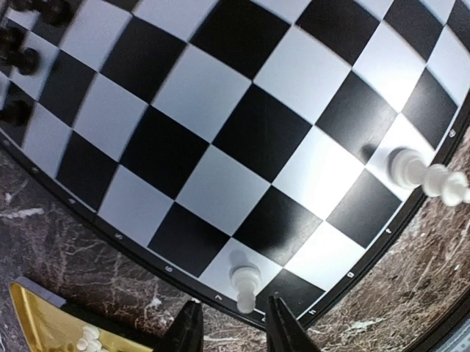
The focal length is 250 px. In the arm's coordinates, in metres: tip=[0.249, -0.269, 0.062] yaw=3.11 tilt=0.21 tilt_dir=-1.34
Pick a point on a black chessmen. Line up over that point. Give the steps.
Black chessmen: pixel (17, 113)
Going straight down, the gripper lands at: (236, 281)
Offset right in the image ≈ -0.123 m
Offset up in the image ≈ 0.088 m
Image right, in the arm's axes = (cos(yaw), sin(yaw)) = (cos(3.11), sin(3.11)) = (-1.000, 0.032)
Image up, in the arm's axes = (-sin(yaw), cos(yaw)) = (-0.032, -1.000)
Move = offset right × image right + offset up × image up = -0.123 × (-1.000, 0.032) + 0.088 × (-0.032, -1.000) = (0.120, -0.092) m
New position = tip + move = (0.249, -0.269) + (0.120, -0.092) = (0.369, -0.361) m
Length of the move = √(0.120² + (-0.092)²) = 0.151 m
Lined up already (within 0.02 m)? 0.151 ≥ 0.02, so no
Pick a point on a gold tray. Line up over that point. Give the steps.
Gold tray: pixel (51, 330)
Going straight down, the gripper lands at: (236, 281)
Offset right in the image ≈ -0.188 m
Offset up in the image ≈ -0.112 m
Image right, in the arm's axes = (cos(yaw), sin(yaw)) = (cos(3.11), sin(3.11)) = (-1.000, 0.032)
Image up, in the arm's axes = (-sin(yaw), cos(yaw)) = (-0.032, -1.000)
Move = offset right × image right + offset up × image up = -0.188 × (-1.000, 0.032) + (-0.112) × (-0.032, -1.000) = (0.192, 0.106) m
New position = tip + move = (0.249, -0.269) + (0.192, 0.106) = (0.441, -0.163) m
Length of the move = √(0.192² + 0.106²) = 0.219 m
Lined up already (within 0.02 m)? 0.219 ≥ 0.02, so no
